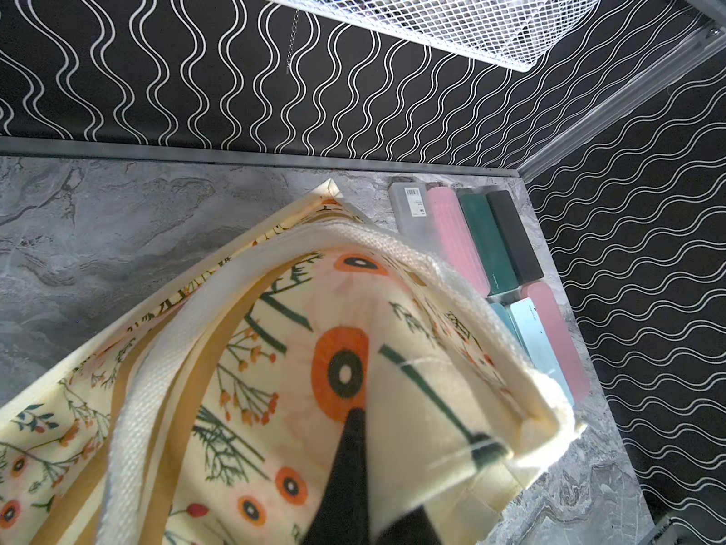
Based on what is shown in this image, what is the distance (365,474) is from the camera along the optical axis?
69 mm

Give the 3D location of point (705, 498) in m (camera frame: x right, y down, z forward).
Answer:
(0.620, 0.383, 0.540)

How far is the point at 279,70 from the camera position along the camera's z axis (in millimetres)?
392

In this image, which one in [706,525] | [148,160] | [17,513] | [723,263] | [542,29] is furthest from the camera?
[706,525]

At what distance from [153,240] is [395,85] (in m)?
0.40

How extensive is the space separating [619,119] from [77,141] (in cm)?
93.9

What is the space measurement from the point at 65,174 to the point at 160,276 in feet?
0.53

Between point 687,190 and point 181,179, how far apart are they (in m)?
0.84

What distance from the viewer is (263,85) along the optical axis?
1.336 ft

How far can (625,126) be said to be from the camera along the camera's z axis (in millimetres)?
593

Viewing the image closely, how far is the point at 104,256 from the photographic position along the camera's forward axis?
0.37 m

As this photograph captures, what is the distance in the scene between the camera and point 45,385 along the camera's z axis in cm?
21.9

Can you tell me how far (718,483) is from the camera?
1.714 ft

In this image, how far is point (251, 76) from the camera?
0.39m

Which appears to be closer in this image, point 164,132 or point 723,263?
point 164,132

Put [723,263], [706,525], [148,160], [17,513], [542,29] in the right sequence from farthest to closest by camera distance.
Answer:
[706,525]
[723,263]
[148,160]
[542,29]
[17,513]

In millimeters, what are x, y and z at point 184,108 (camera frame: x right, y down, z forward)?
(-240, -208, 414)

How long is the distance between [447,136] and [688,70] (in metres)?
0.42

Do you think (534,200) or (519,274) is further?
(534,200)

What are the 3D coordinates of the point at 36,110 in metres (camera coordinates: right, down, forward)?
(-0.390, -0.181, 0.373)

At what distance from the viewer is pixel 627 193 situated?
1.971ft

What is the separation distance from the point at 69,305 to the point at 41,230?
9.0 centimetres

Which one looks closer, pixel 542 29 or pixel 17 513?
pixel 17 513
